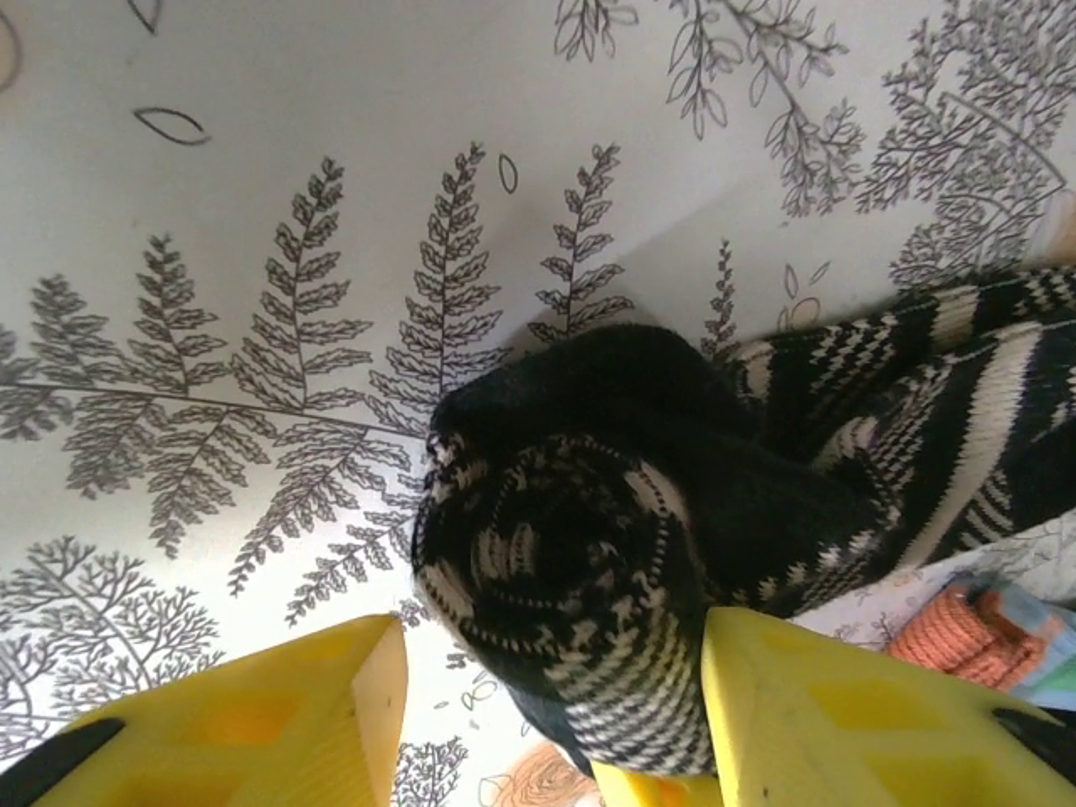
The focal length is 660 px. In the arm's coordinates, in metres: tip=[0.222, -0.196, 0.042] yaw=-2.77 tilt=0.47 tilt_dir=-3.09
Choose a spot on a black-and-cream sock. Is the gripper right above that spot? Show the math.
Black-and-cream sock: pixel (564, 580)
Spot straight below the gripper: (478, 511)
Error right in the image ≈ 0.000 m
Error up in the image ≈ 0.016 m (as if seen from straight overhead; perspective puts the point's pixel below the landing spot)
Image right, in the arm's axes = (cos(yaw), sin(yaw)) = (cos(-2.77), sin(-2.77)) = (-0.932, -0.363)
Image up, in the arm's axes = (-sin(yaw), cos(yaw)) = (0.363, -0.932)
Move = error right × image right + error up × image up = 0.000 × (-0.932, -0.363) + 0.016 × (0.363, -0.932) = (0.006, -0.015) m
Target = tip + move = (0.222, -0.196) + (0.006, -0.015) = (0.228, -0.211) m
Length of the move = √(0.006² + (-0.015)²) = 0.016 m
Lined up (within 0.02 m)? 0.016 < 0.02, so yes
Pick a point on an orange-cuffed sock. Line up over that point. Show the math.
Orange-cuffed sock: pixel (962, 636)
Spot straight below the gripper: (478, 511)
Error right in the image ≈ 0.150 m
Error up in the image ≈ -0.102 m
Image right, in the arm's axes = (cos(yaw), sin(yaw)) = (cos(-2.77), sin(-2.77)) = (-0.932, -0.363)
Image up, in the arm's axes = (-sin(yaw), cos(yaw)) = (0.363, -0.932)
Move = error right × image right + error up × image up = 0.150 × (-0.932, -0.363) + (-0.102) × (0.363, -0.932) = (-0.177, 0.041) m
Target = tip + move = (0.222, -0.196) + (-0.177, 0.041) = (0.045, -0.155) m
Length of the move = √((-0.177)² + 0.041²) = 0.182 m
Lined up already (within 0.02 m)? 0.182 ≥ 0.02, so no
